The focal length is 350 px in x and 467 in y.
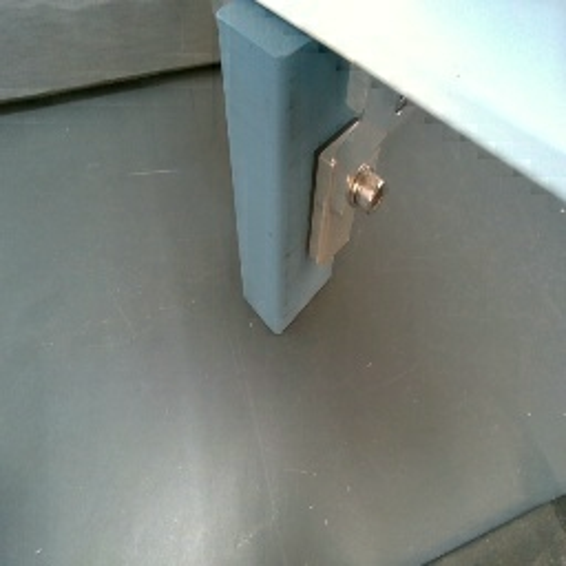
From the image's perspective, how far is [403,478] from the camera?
137 millimetres

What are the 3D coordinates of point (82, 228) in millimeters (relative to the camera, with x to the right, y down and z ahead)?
(-106, -23, 188)

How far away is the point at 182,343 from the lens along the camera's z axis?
0.160 metres

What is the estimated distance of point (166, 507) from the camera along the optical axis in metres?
0.131

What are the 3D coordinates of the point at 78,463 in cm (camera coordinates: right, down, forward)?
(-7.9, 5.3, 13.7)

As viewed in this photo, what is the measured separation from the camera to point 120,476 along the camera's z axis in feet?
0.444

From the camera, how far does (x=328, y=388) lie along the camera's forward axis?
153 mm

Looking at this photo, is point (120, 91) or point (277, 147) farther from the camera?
point (120, 91)

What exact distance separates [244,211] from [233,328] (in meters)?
0.046

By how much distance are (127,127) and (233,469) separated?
0.585 feet

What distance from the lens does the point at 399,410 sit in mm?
149

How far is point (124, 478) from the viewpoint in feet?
0.442

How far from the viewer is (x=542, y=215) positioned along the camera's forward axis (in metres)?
0.201

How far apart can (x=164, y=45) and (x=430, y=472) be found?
0.816 ft

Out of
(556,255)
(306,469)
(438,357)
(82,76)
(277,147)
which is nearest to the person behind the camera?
(277,147)

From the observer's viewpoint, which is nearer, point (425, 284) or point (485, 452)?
point (485, 452)

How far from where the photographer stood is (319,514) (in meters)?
0.131

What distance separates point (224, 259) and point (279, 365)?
5.3 cm

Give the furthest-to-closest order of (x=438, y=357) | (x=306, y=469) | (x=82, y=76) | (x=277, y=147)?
1. (x=82, y=76)
2. (x=438, y=357)
3. (x=306, y=469)
4. (x=277, y=147)

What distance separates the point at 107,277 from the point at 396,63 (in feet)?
0.509

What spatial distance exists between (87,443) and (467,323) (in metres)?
0.177

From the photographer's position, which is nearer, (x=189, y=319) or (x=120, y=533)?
(x=120, y=533)

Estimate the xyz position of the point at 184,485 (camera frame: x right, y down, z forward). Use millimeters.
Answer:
(-36, 59, 135)
